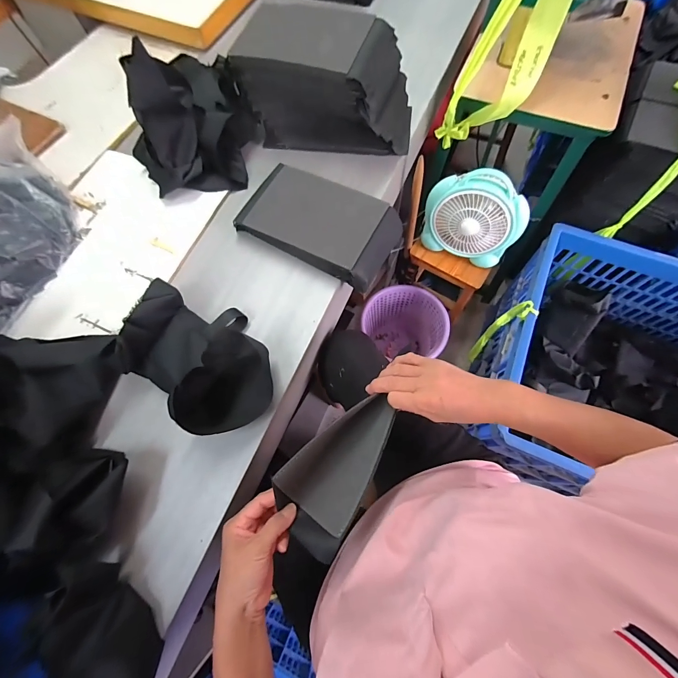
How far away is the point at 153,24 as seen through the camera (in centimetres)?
87.9

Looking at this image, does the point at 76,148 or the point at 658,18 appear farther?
the point at 658,18

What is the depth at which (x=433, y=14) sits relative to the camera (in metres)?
0.859

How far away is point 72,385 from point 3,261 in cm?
25.5

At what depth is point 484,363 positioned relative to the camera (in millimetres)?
1104

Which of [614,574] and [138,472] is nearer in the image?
[614,574]

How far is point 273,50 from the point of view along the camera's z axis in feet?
1.754

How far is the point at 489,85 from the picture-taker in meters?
0.726

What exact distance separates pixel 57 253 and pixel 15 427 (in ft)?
1.115

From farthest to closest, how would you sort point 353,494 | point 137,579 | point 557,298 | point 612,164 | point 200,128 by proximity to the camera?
1. point 557,298
2. point 612,164
3. point 200,128
4. point 137,579
5. point 353,494

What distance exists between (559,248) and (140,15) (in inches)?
51.92

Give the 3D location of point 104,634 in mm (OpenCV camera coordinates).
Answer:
(-270, 340, 377)

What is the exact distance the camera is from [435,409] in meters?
0.374

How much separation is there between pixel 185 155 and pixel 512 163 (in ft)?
5.083

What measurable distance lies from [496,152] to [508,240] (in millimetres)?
770

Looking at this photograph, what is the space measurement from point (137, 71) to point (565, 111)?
0.822m

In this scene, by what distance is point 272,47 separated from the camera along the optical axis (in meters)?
0.537

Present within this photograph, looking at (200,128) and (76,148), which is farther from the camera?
(76,148)

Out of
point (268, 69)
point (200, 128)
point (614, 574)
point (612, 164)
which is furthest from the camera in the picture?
point (612, 164)

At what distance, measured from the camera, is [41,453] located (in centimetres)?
43.6

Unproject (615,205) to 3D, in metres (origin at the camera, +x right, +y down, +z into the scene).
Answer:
(0.760, -0.365, 0.901)

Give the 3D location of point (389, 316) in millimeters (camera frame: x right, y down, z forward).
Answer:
(187, -83, 1215)

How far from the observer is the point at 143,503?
47.3 cm
